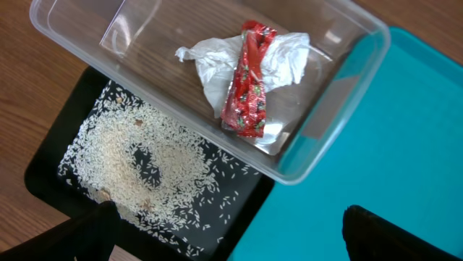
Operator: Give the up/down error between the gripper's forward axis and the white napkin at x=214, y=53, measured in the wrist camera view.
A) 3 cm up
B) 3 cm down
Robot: A
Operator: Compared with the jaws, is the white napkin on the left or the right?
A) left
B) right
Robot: A
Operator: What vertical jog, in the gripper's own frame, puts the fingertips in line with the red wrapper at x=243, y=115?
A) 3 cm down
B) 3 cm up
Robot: A
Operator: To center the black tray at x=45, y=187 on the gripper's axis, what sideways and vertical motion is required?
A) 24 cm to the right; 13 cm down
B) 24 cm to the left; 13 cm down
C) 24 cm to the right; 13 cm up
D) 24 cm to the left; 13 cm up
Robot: B
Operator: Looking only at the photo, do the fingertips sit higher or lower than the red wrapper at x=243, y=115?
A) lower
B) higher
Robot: A
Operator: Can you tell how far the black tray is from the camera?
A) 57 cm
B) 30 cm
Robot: B
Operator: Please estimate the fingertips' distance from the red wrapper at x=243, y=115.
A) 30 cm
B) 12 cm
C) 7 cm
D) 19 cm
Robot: D
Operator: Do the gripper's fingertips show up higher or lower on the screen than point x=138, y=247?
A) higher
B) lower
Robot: A
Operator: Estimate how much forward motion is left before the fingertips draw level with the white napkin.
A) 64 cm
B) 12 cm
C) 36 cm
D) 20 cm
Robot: D
